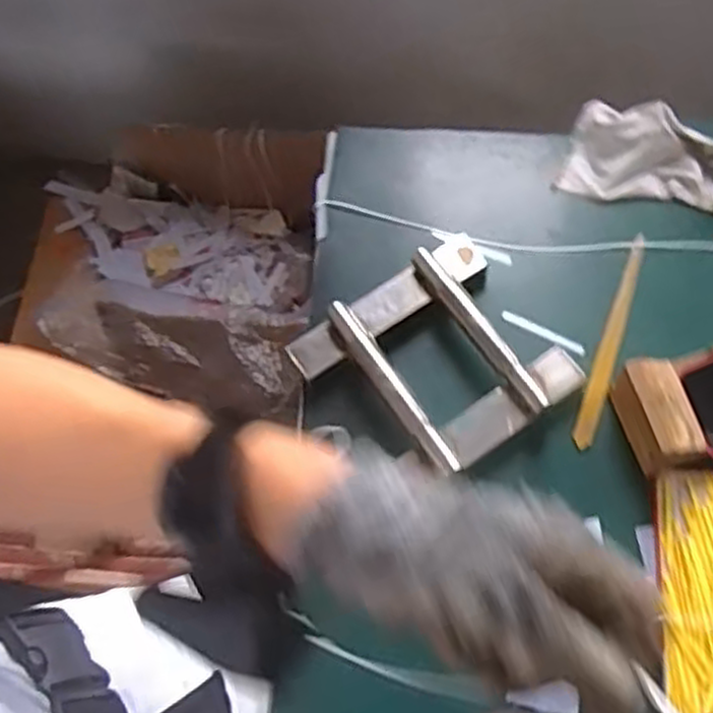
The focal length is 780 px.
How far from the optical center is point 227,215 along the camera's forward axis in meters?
1.292

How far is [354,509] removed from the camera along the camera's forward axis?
0.862 ft

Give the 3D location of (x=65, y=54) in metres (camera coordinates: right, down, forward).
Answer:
(-0.488, -0.513, 1.389)

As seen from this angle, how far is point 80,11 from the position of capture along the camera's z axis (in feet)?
4.283

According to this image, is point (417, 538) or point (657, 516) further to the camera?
point (657, 516)

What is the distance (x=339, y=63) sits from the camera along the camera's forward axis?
1.386m

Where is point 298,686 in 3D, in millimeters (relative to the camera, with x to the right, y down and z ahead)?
(-53, 313, 751)

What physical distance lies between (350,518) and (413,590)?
3.1 cm

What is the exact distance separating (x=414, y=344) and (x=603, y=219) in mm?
222

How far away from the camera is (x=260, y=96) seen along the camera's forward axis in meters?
1.431

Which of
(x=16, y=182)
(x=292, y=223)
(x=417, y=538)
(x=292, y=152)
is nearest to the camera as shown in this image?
(x=417, y=538)

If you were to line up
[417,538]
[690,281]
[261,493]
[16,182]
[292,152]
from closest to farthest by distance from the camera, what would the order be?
[417,538], [261,493], [690,281], [292,152], [16,182]

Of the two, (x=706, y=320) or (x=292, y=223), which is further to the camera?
(x=292, y=223)

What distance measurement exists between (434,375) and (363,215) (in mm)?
175

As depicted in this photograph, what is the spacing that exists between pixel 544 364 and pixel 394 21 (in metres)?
0.887

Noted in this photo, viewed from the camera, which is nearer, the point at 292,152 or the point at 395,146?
the point at 395,146

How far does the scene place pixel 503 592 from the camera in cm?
24.7

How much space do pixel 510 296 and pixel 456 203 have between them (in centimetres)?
10.6

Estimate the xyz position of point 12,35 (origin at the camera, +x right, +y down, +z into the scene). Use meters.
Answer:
(-0.567, -0.535, 1.373)

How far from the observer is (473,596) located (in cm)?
24.8

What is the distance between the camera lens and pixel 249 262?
1248 millimetres

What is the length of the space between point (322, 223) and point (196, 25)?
0.735m

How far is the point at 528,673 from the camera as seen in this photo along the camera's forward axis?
9.88 inches
